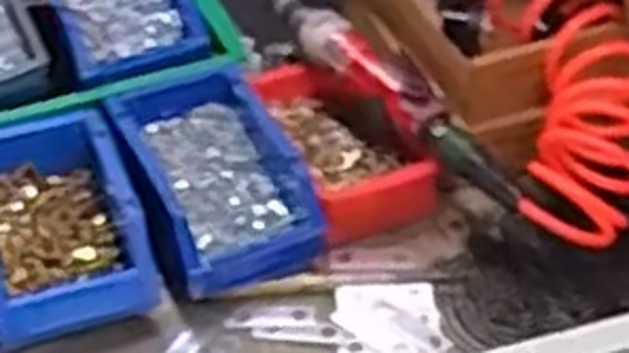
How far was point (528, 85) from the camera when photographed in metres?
0.957

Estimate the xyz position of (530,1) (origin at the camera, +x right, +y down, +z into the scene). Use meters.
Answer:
(0.155, -0.126, 0.977)

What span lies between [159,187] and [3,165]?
0.413 ft

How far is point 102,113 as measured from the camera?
95.3 cm

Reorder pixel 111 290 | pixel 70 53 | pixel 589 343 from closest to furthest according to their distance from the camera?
pixel 589 343
pixel 111 290
pixel 70 53

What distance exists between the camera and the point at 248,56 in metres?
1.033

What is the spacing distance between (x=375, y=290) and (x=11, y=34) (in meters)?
0.346

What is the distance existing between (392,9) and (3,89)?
29.1 centimetres

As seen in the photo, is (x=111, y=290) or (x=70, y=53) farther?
(x=70, y=53)

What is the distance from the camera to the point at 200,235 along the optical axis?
92.0 centimetres

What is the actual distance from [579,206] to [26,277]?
1.215 feet

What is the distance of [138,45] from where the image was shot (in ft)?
3.251

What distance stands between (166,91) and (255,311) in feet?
0.594

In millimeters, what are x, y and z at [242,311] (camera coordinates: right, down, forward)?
(-48, 90, 911)

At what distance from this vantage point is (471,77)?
94.4cm

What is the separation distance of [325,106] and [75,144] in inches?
7.35

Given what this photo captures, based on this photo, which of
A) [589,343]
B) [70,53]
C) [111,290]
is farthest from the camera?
[70,53]

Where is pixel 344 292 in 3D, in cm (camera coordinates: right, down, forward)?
(2.0, 7.8, 91.8)

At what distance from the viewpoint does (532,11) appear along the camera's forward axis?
983 mm

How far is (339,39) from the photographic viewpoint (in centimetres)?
99.1

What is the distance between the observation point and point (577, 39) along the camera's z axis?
3.123 ft

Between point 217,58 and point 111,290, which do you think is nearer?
point 111,290
